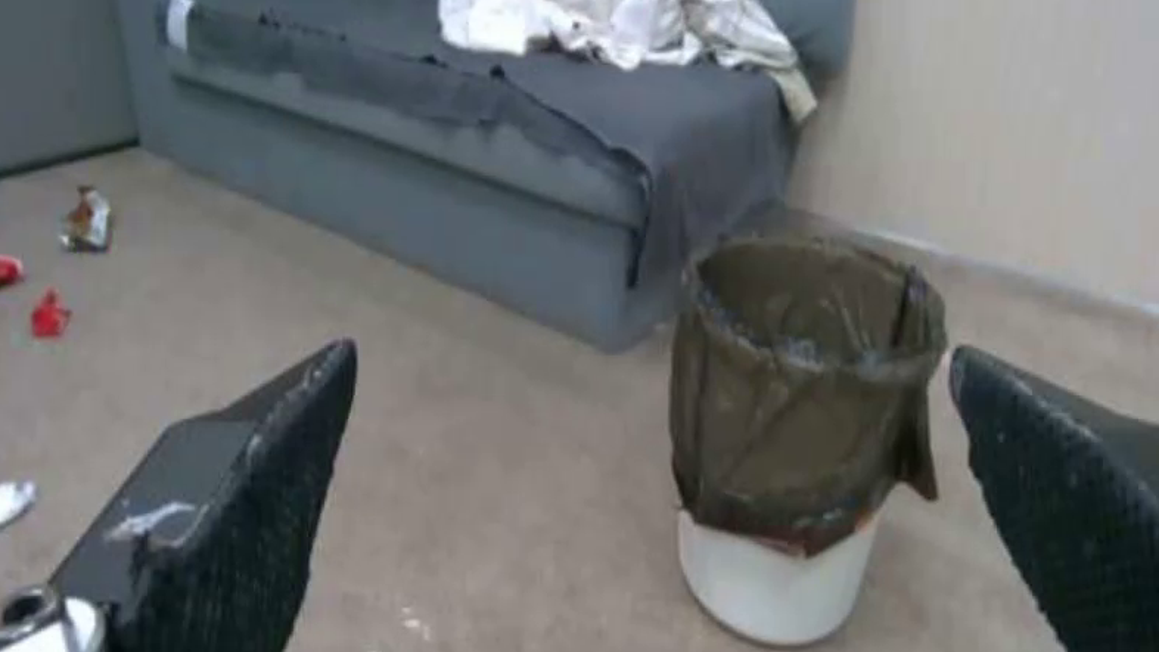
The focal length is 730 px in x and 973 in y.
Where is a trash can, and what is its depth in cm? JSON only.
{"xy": [795, 435], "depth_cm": 62.1}
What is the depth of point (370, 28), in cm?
133.8
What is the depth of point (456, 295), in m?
1.258
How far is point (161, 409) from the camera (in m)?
0.954
